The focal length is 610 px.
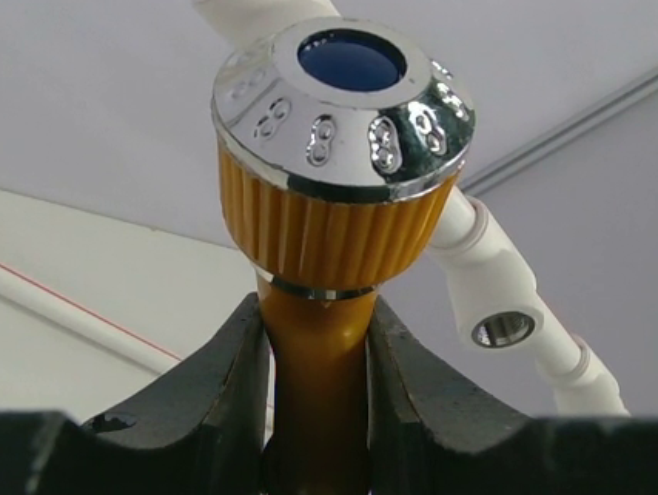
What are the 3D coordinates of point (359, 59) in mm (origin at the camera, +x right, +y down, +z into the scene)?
(5, -31, 99)

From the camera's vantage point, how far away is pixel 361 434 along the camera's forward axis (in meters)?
0.123

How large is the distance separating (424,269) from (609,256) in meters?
0.293

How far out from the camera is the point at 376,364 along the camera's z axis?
106 mm

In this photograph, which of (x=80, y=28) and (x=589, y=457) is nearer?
(x=589, y=457)

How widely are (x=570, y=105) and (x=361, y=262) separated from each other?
0.909 metres

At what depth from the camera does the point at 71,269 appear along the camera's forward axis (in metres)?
0.593

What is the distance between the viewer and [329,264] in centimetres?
9.6

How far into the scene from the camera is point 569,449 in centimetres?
3.4

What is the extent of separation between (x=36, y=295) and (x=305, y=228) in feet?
1.645

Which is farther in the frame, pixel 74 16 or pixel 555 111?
pixel 555 111

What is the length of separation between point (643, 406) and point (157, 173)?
0.739 metres

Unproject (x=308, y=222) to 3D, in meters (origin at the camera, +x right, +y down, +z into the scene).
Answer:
(-0.003, -0.004, 0.090)

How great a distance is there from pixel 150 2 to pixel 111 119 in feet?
0.445

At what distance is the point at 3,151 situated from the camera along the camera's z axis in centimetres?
53.3

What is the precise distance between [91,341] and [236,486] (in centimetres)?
52.8

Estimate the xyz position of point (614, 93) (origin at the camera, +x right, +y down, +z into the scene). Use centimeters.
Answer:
(43.5, -23.5, 91.6)

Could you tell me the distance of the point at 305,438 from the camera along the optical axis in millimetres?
120

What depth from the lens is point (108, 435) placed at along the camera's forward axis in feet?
0.227

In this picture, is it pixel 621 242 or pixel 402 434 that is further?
pixel 621 242

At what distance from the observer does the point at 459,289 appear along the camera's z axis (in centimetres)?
26.3

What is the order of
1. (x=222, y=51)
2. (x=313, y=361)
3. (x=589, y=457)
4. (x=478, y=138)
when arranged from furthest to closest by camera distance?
(x=478, y=138) > (x=222, y=51) > (x=313, y=361) > (x=589, y=457)

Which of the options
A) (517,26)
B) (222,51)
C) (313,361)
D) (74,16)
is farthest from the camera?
(517,26)
